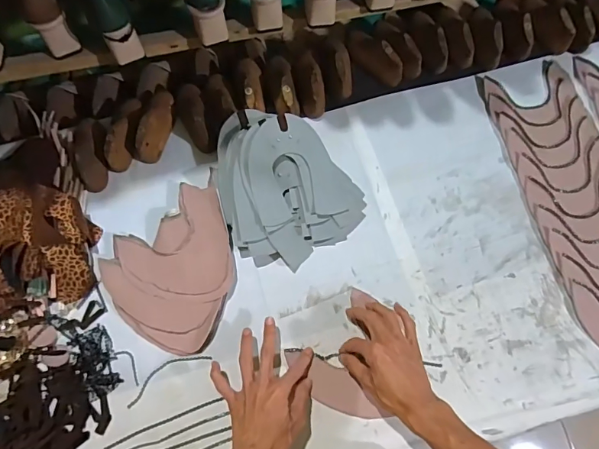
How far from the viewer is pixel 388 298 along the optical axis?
65.7 cm

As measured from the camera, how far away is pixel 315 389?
0.614m

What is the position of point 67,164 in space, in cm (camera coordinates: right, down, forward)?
(-38.4, -9.9, 70.2)

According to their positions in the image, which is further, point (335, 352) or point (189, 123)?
point (189, 123)

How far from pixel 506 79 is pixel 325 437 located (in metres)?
0.688

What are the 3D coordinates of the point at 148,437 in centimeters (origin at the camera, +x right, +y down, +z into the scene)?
(-21.2, 29.9, 59.5)

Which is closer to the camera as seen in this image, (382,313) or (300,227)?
(382,313)

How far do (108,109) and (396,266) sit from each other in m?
0.609

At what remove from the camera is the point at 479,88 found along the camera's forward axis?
2.550 feet

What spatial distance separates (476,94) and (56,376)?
83.1cm

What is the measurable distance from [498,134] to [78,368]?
0.778m

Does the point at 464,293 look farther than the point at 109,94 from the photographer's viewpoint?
No

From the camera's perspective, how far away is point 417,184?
71.8 centimetres

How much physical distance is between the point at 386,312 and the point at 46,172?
571mm

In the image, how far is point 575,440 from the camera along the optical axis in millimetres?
1277

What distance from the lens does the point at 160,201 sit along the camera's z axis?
0.718 meters

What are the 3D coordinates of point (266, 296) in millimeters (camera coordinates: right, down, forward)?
(-52, 112, 658)

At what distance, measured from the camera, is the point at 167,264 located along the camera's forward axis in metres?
0.662

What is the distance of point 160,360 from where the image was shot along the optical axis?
62.9 cm

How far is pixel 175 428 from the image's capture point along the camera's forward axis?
597 millimetres

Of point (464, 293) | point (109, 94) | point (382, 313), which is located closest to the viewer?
point (382, 313)

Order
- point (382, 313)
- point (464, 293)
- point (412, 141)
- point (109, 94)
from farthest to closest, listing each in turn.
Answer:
point (109, 94), point (412, 141), point (464, 293), point (382, 313)

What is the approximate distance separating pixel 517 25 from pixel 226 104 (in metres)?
0.545
